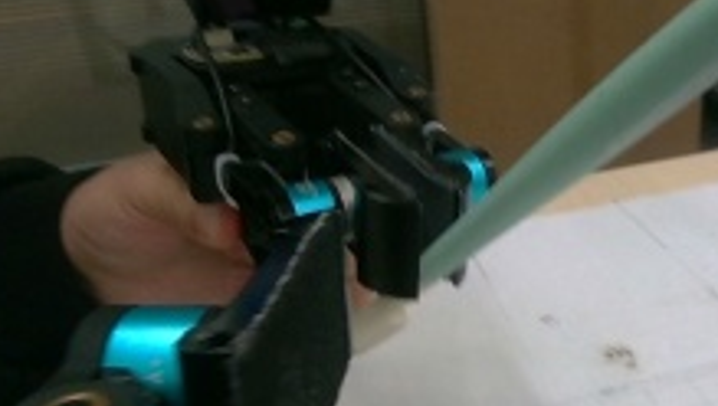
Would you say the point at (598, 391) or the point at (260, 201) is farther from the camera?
Measured from the camera, the farther of the point at (598, 391) and the point at (260, 201) is the point at (598, 391).
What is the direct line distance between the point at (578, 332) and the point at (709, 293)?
The segment joining the point at (578, 332) and the point at (709, 293) has a length of 88 mm.
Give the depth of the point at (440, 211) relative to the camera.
From the viewpoint of this photo, the point at (440, 211) is 149 mm away.
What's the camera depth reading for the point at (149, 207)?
The depth at the point at (149, 207) is 250 mm.
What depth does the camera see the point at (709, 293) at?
In this image, the depth of the point at (709, 293) is roughly 398 mm.
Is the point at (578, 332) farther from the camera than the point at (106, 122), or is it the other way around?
Of the point at (578, 332) and the point at (106, 122), the more remote from the camera is the point at (106, 122).
